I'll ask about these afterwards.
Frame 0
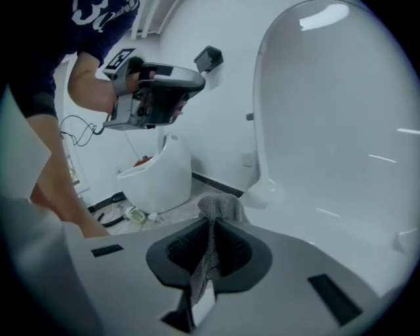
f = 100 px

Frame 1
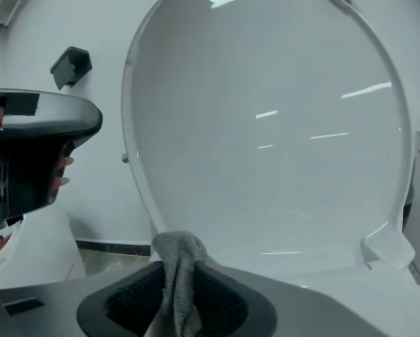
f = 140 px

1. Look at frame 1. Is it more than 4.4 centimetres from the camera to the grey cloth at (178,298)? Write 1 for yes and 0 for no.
1
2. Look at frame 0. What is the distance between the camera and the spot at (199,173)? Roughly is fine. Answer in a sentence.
It's 115 centimetres away.
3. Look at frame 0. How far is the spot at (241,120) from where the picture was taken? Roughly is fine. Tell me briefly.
Maybe 57 centimetres.
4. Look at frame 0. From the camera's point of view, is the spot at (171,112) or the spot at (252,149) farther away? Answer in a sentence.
The spot at (252,149) is further.
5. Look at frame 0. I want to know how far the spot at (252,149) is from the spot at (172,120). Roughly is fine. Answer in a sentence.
The distance is about 53 centimetres.
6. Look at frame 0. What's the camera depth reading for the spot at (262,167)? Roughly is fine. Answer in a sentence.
Its depth is about 17 centimetres.
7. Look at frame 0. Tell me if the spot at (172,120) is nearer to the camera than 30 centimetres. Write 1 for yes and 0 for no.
1
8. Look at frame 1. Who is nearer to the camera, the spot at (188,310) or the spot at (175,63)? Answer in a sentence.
The spot at (188,310) is nearer the lens.
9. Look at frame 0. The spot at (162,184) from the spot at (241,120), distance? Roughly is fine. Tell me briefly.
Around 70 centimetres.
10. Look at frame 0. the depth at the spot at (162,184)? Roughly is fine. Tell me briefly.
About 70 centimetres.
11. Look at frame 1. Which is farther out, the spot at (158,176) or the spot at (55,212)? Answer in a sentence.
The spot at (55,212) is the farther one.
